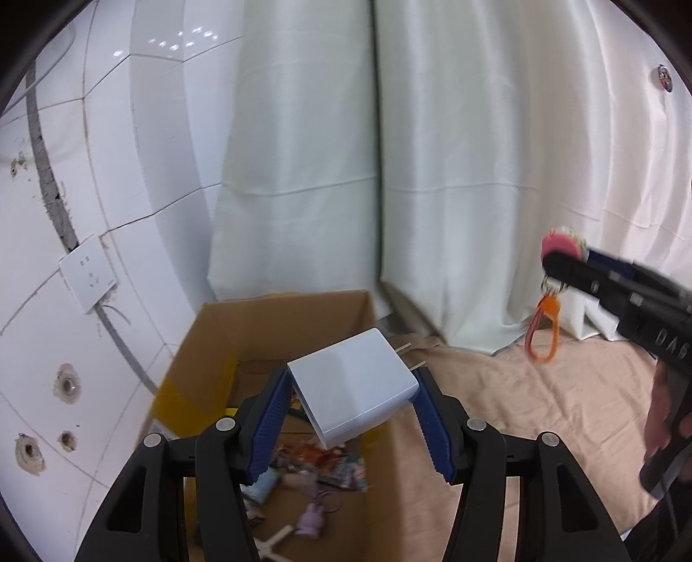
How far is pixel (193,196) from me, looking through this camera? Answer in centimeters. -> 35
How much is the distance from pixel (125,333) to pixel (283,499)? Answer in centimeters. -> 36
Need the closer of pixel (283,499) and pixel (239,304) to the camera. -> pixel (283,499)
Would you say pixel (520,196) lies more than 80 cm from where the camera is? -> No.
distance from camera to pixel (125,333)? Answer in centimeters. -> 33
